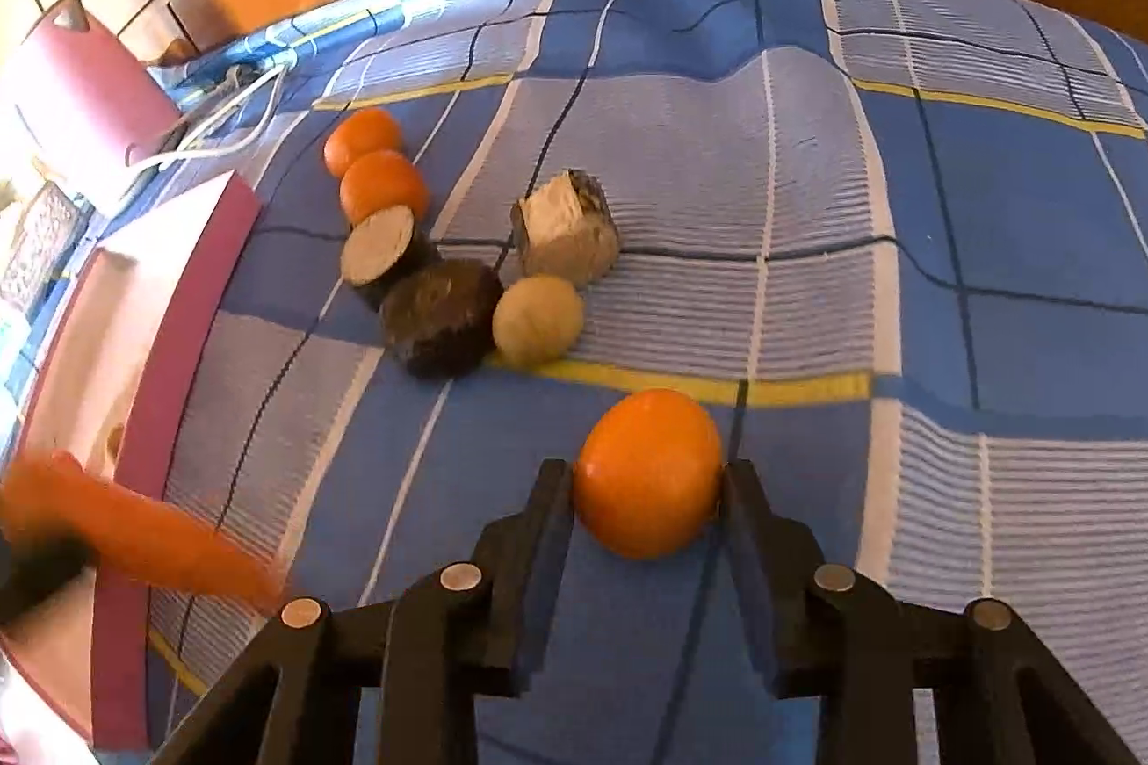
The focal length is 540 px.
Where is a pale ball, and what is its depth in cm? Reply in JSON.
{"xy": [537, 320], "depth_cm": 15.7}
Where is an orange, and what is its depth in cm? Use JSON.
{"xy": [647, 481], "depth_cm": 11.0}
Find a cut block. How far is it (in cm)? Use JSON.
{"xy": [568, 232], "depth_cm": 16.2}
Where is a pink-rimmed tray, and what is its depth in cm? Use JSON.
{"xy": [184, 296], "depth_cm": 18.7}
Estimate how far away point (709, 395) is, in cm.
15.2
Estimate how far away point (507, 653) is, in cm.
6.3
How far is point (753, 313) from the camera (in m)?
0.163
